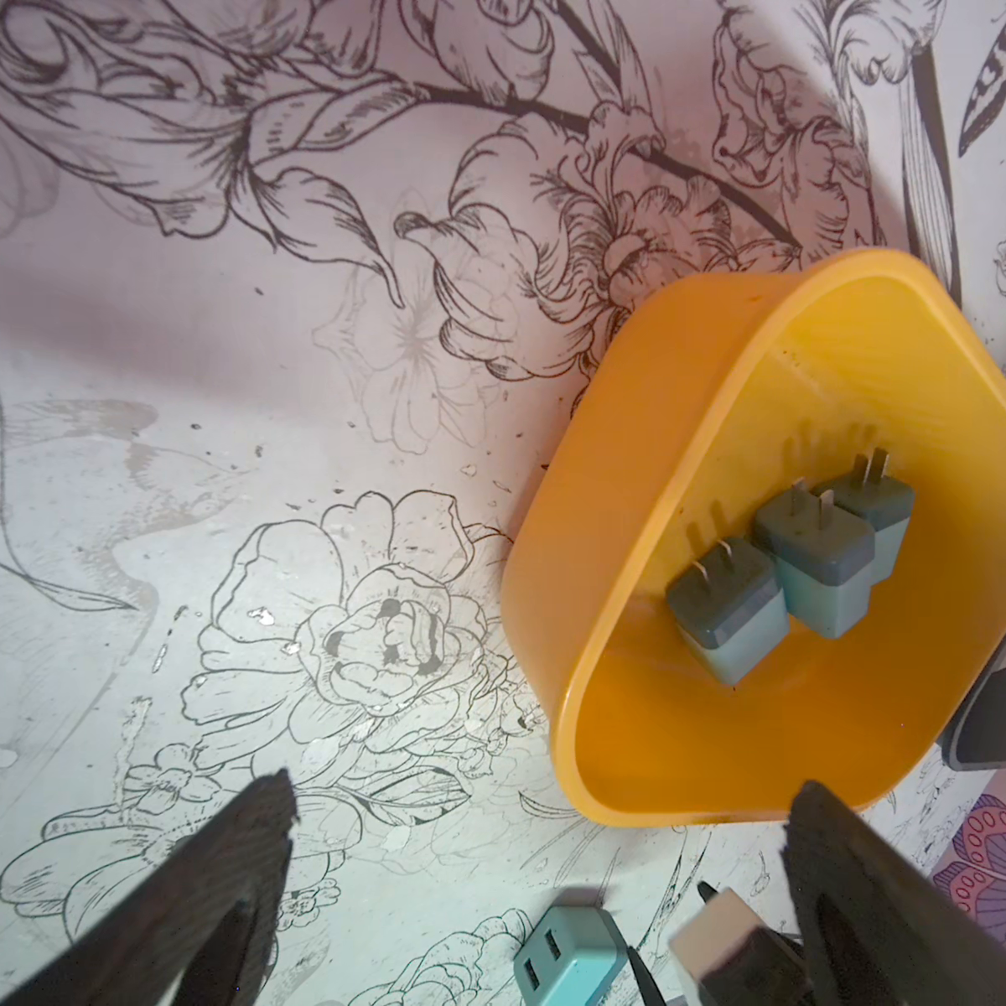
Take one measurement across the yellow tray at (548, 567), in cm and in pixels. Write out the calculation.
Real size ~ 16.1 cm
Edges: (595, 821), (940, 283)
Size in pixels = sqrt((940 - 595)**2 + (821 - 283)**2) = 639 px
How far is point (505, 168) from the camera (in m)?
0.148
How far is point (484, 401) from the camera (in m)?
0.170
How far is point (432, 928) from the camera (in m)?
0.250
